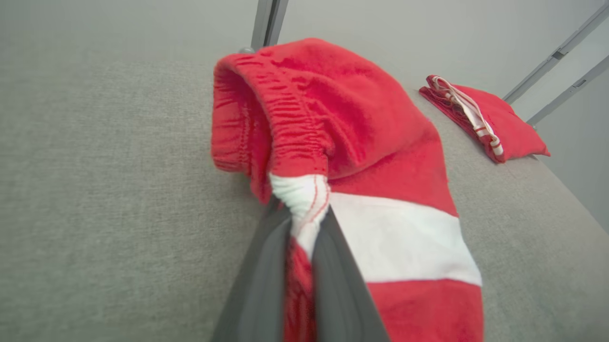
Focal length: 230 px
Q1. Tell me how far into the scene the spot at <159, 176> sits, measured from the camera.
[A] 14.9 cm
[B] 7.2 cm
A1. [A] 14.9 cm

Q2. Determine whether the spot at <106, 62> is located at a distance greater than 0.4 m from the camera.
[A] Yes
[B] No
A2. [B] No

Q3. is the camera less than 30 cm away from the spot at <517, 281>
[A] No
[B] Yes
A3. [B] Yes

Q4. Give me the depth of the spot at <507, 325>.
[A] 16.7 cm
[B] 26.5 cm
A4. [A] 16.7 cm

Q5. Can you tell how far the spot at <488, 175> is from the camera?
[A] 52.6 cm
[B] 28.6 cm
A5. [B] 28.6 cm

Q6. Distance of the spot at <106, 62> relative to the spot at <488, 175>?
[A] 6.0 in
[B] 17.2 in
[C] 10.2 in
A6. [B] 17.2 in

